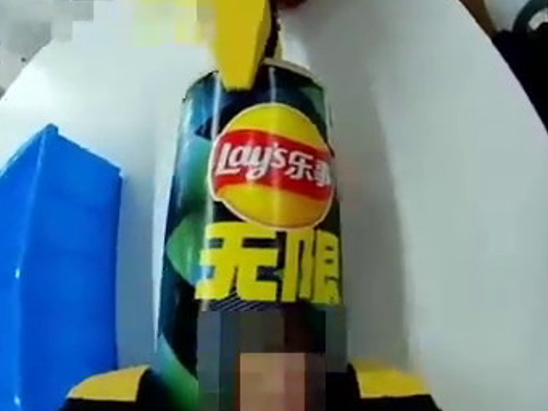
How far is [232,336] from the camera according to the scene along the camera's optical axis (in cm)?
8.4

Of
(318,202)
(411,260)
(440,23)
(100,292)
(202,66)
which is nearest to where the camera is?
(318,202)

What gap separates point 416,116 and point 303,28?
0.105 m

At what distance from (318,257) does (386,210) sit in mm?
60

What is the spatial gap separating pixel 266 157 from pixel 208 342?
56mm

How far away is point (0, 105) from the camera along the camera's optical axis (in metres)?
0.694

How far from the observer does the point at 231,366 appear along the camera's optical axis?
8.1 cm

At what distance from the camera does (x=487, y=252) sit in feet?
0.384

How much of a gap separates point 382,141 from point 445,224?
1.98 inches

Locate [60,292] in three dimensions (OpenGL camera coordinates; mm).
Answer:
(-124, -51, -166)

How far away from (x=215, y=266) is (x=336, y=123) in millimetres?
110

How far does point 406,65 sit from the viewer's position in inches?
6.31

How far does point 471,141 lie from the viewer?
133mm

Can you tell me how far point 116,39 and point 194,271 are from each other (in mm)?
387

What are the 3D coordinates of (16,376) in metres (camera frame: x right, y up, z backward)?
(-0.128, -0.087, -0.119)

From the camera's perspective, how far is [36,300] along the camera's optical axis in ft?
0.482

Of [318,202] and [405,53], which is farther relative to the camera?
[405,53]

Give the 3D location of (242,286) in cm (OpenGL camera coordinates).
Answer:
(-0.8, -2.1, -8.9)

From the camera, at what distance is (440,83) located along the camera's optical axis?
14.9 centimetres

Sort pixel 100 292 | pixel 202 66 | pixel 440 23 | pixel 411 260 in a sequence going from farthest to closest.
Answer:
pixel 202 66 > pixel 100 292 > pixel 440 23 > pixel 411 260

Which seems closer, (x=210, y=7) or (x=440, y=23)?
(x=210, y=7)

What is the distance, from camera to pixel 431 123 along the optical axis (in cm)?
14.6

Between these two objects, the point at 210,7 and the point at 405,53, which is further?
the point at 405,53
